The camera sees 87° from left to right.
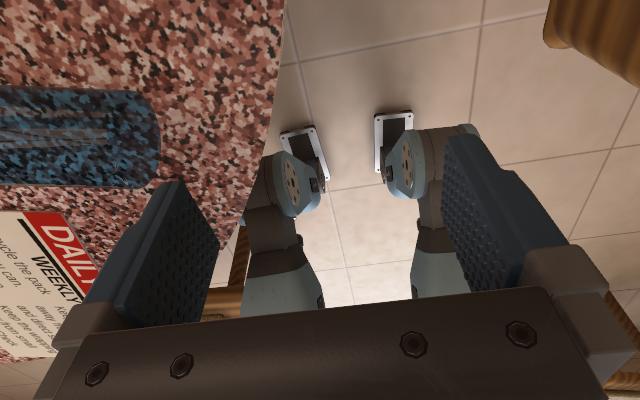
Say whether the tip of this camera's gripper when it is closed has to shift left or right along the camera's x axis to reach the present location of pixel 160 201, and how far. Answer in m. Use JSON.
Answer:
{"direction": "left", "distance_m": 0.054}

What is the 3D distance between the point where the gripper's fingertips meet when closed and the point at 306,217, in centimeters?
126.0

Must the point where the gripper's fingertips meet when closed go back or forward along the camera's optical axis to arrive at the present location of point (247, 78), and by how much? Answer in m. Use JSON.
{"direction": "forward", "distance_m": 0.103}

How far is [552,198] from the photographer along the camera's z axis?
133.2 centimetres

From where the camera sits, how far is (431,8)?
86.9cm

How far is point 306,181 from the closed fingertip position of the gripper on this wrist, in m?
0.664

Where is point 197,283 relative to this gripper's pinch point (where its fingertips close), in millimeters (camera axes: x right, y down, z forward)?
(-44, 32, -7)

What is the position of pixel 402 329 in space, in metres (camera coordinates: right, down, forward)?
(0.015, 0.023, 0.061)

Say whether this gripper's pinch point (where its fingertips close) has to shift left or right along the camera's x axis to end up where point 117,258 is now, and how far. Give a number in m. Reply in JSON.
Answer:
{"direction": "left", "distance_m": 0.058}

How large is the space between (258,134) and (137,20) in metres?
0.104

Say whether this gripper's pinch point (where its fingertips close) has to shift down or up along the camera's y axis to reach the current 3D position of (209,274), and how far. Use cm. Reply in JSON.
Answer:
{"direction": "down", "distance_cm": 3.1}

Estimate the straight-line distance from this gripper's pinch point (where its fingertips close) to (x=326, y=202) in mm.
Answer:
1201

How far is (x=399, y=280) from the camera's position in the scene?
5.598ft

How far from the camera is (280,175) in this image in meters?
0.599

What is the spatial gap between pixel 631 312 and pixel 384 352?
268.9 cm

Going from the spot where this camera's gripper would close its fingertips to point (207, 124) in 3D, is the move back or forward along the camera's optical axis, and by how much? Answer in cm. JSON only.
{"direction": "forward", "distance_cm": 12.7}

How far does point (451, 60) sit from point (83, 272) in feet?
3.244

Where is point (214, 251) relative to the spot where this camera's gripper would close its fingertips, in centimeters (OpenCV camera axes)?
(-4.4, 2.3, 1.1)

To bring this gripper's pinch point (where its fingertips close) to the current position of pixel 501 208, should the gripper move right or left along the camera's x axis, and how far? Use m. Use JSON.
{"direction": "right", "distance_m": 0.047}

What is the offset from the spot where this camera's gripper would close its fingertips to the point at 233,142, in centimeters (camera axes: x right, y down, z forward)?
(-6.8, -4.5, 13.8)
